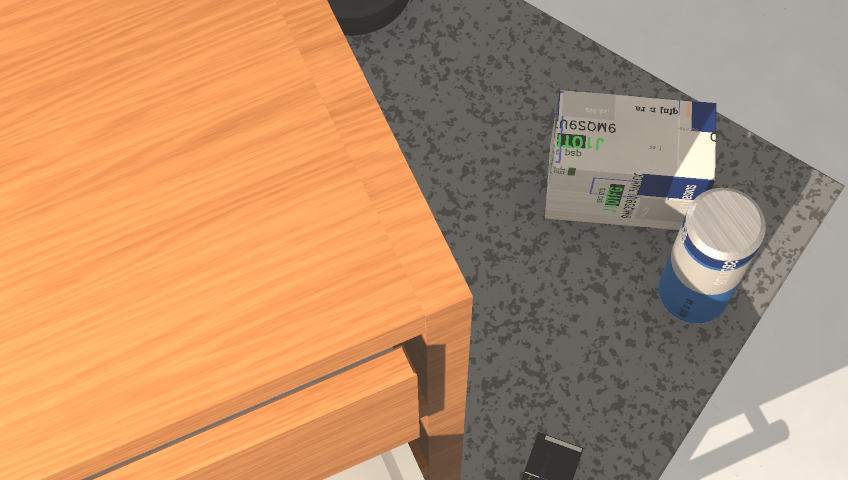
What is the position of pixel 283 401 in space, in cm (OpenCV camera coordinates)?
(-4.8, 5.5, 49.1)

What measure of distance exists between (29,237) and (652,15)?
1513 mm

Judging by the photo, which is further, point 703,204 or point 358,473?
point 703,204

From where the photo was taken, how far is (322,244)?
19.37 inches

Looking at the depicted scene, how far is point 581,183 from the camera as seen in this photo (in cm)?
103.0

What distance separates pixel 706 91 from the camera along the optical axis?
186.5 centimetres

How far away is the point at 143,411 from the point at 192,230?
6.6cm

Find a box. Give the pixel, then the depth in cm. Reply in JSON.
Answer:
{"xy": [629, 159], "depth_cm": 101.2}

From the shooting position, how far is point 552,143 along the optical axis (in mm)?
1075

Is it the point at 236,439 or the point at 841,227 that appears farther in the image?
the point at 841,227

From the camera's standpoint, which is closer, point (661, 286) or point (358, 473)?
point (358, 473)

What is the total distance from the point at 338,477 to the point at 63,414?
0.225m

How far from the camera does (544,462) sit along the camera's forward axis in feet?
3.051

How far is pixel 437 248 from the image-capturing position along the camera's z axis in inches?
19.32

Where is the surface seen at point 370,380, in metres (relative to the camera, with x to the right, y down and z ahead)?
(-0.018, 0.049, 0.493)

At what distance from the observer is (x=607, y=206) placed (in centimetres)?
106.2

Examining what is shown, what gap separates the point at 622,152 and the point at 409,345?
0.489 m

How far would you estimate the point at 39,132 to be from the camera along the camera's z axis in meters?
0.510
